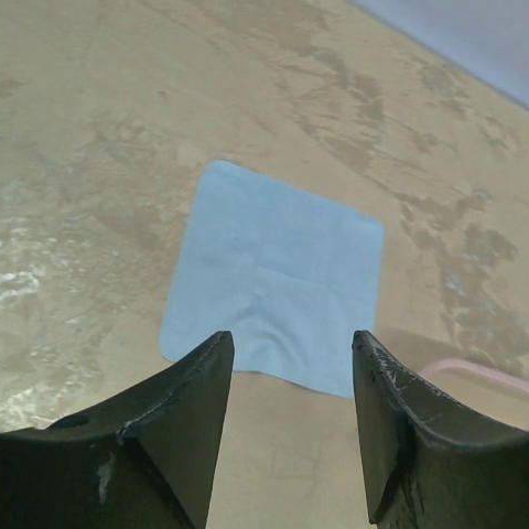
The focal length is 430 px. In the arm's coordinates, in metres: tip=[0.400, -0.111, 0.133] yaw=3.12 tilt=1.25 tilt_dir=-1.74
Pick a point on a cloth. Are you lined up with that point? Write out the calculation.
Cloth: at (276, 276)
Spot straight below the gripper: (217, 381)
Offset right in the image ≈ 0.033 m
Offset up in the image ≈ 0.069 m
Image right, in the arm's axes = (cos(yaw), sin(yaw)) = (cos(3.12), sin(3.12)) = (-1.000, 0.022)
Image up, in the arm's axes = (-sin(yaw), cos(yaw)) = (-0.022, -1.000)
Move = offset right × image right + offset up × image up = 0.033 × (-1.000, 0.022) + 0.069 × (-0.022, -1.000) = (-0.035, -0.068) m
New position = tip + move = (0.400, -0.111) + (-0.035, -0.068) = (0.365, -0.179) m
Length of the move = √((-0.035)² + (-0.068)²) = 0.076 m
Lined up (within 0.02 m)? 0.076 ≥ 0.02, so no
